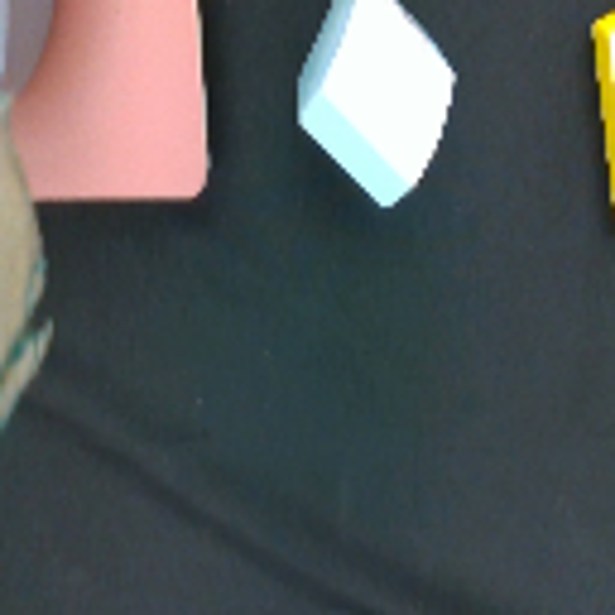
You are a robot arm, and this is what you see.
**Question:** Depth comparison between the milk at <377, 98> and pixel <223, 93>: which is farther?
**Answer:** pixel <223, 93>

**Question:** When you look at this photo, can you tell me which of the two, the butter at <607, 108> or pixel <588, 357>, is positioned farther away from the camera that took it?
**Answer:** pixel <588, 357>

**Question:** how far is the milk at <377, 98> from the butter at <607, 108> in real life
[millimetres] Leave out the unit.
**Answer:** 146

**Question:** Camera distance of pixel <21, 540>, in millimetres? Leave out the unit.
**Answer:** 392

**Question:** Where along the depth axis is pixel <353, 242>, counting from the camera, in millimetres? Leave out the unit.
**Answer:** 339

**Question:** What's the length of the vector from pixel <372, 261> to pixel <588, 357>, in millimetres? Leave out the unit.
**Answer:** 145

